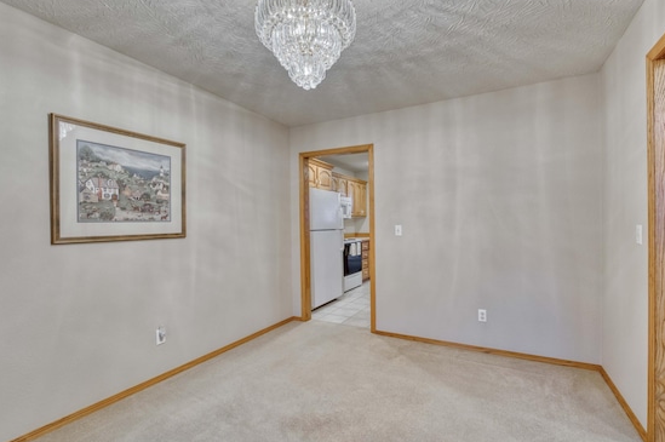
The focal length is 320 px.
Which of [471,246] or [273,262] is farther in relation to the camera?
[273,262]

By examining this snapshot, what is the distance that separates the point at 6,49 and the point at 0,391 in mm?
1846

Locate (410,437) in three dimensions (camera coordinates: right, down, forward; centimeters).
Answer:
(44, 121, 178)

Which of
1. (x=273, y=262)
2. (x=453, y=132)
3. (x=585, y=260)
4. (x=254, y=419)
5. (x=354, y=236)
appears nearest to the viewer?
(x=254, y=419)

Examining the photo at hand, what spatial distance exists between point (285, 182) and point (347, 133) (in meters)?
0.94

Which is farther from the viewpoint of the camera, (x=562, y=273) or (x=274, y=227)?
(x=274, y=227)

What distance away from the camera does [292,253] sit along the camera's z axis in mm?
4038

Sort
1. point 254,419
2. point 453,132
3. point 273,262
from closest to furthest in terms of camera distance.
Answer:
point 254,419 < point 453,132 < point 273,262

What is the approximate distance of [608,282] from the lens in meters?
2.36

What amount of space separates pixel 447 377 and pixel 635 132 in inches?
80.0

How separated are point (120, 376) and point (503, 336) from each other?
306cm

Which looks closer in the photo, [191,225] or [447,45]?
[447,45]

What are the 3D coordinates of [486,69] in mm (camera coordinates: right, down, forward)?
(1199, -1174, 2503)

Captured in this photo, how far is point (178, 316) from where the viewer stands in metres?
2.68

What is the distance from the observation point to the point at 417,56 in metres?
2.30

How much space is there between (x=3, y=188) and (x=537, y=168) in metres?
3.67

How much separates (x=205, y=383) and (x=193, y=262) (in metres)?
0.97

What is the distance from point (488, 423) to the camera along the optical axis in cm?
189

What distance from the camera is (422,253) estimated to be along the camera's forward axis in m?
3.23

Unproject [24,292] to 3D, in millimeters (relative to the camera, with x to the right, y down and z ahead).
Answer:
(-1723, 403, 1870)

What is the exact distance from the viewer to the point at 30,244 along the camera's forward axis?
1901 millimetres

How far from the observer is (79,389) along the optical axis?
207 centimetres

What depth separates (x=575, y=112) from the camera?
262 cm
